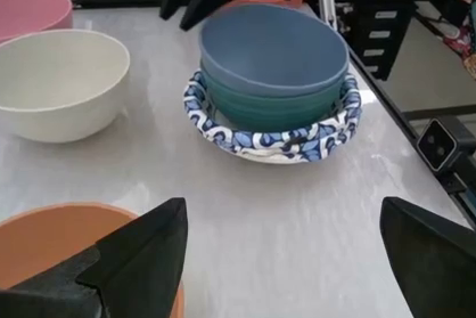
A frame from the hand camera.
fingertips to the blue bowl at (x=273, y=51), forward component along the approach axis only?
32.3 cm.

